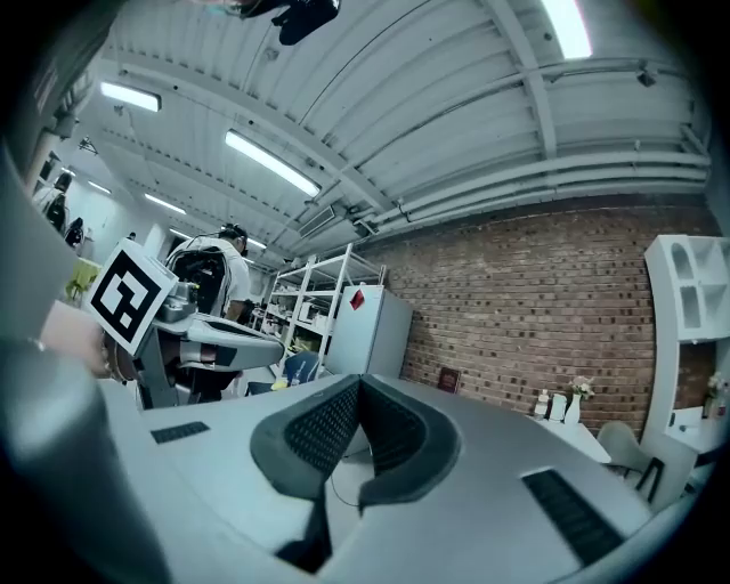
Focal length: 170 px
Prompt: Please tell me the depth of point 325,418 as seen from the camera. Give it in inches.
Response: Approximately 2.9 inches.

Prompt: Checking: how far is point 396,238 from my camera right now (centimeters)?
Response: Approximately 244.2 centimeters.

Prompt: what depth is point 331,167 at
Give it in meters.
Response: Approximately 1.704 meters.

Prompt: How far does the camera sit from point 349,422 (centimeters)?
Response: Approximately 9.0 centimeters.

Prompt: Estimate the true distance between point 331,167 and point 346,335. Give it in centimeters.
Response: Approximately 183.4 centimeters.

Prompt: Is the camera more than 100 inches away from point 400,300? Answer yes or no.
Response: No.

